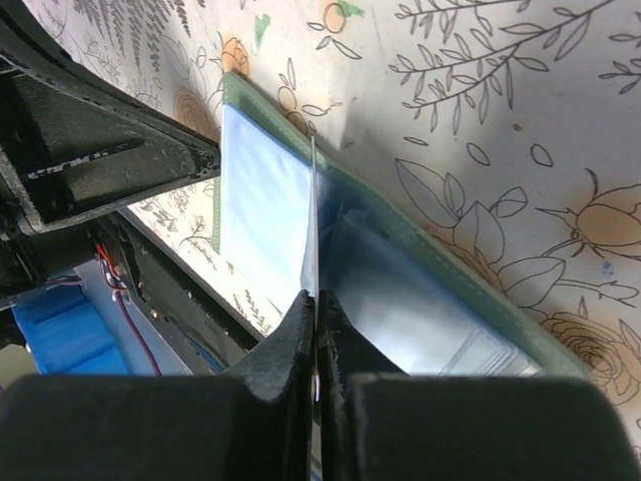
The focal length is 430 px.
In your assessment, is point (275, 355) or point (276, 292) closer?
point (275, 355)

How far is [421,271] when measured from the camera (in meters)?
0.131

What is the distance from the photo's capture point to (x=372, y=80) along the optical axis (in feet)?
0.407

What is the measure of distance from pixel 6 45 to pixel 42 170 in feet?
0.153

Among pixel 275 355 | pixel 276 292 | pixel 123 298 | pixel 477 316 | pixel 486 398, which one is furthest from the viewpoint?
pixel 123 298

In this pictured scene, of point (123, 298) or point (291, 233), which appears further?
point (123, 298)

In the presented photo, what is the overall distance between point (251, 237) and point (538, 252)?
0.411 feet

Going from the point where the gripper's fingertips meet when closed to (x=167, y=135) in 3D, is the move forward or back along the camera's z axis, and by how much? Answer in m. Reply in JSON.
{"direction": "forward", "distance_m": 0.036}

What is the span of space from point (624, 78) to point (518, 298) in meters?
0.059

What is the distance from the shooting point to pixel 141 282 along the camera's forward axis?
41.8 cm

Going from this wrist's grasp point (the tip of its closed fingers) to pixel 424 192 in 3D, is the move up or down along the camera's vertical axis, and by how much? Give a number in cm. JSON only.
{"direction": "up", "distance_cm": 3.4}

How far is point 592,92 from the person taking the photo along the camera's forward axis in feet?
0.280

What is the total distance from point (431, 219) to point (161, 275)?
0.290m

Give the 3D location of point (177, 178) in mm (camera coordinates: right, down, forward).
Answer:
(-64, -28, 195)

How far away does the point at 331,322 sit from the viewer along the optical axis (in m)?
0.111

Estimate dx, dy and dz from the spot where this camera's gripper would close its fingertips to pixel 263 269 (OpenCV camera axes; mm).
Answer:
(-25, -7, 54)

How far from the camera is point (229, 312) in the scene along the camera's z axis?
11.57 inches

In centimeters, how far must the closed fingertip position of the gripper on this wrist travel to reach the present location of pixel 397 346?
3.2

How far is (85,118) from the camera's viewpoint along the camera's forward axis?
17.8 centimetres

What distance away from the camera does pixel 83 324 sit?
29.66 inches

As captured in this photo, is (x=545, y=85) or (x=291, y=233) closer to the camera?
(x=545, y=85)

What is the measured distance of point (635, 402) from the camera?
0.342ft

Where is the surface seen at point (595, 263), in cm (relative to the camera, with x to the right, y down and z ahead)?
(6.3, 0.5, 9.8)

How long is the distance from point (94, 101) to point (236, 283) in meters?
0.123

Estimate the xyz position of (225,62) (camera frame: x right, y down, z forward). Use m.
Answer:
(-0.038, -0.071, 0.173)

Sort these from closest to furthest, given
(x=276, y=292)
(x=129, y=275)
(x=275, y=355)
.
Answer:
(x=275, y=355) → (x=276, y=292) → (x=129, y=275)
